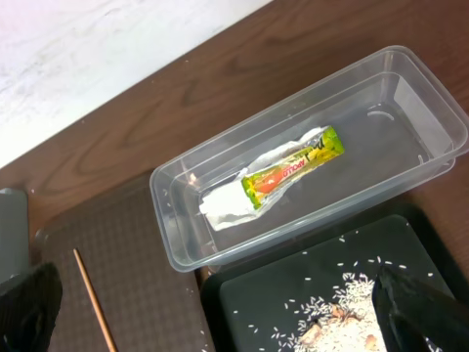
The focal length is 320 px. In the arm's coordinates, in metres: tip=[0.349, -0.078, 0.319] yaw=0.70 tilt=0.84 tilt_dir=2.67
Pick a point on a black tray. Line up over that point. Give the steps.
Black tray: pixel (247, 292)
Going straight down, the gripper lands at: (321, 284)
Error right in the picture ~ -0.093 m
Error up in the picture ~ -0.012 m
Picture right, in the arm's axes = (cos(yaw), sin(yaw)) = (cos(0.70), sin(0.70)) = (0.765, 0.644)
Picture up, in the arm's axes = (-sin(yaw), cos(yaw)) = (-0.644, 0.765)
Move = error right * picture right + error up * picture up = -0.093 * (0.765, 0.644) + (-0.012) * (-0.644, 0.765) = (-0.063, -0.069) m
Target = tip + move = (0.349, -0.078) + (-0.063, -0.069) = (0.286, -0.147) m
Length of the move = sqrt((-0.063)**2 + (-0.069)**2) = 0.093 m
Already lined up (within 0.02 m)? 0.093 >= 0.02, so no
